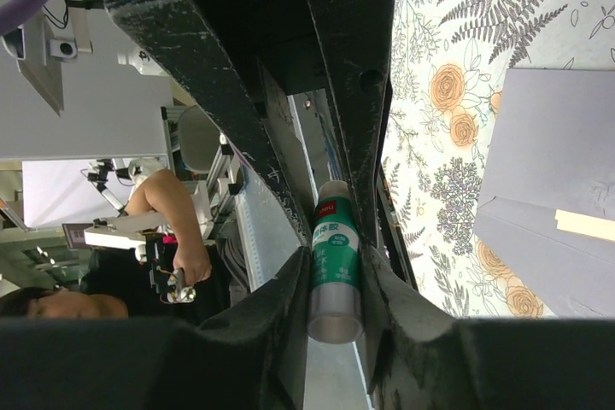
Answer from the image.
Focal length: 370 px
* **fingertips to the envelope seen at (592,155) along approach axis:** 9.0 cm
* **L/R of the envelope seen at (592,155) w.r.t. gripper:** right
